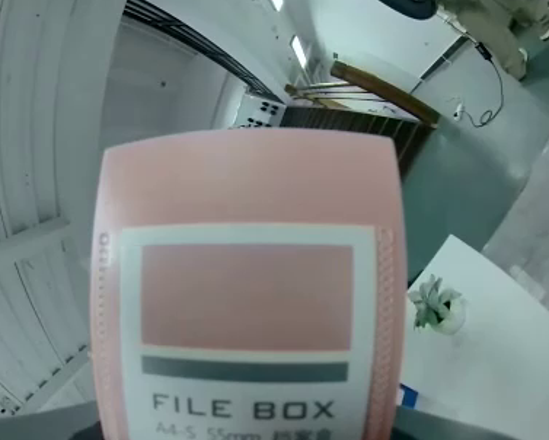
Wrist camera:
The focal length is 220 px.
Input: Is it the case that the spot at (x=54, y=283) lies farther from the camera than the spot at (x=245, y=411)?
Output: Yes.
Input: Please determine how far apart the spot at (x=54, y=283) and the spot at (x=245, y=411) are. No need to be exact.
Output: 247 cm.
Input: For the spot at (x=204, y=388) and the spot at (x=79, y=166), which is farther from the camera?
Output: The spot at (x=79, y=166).
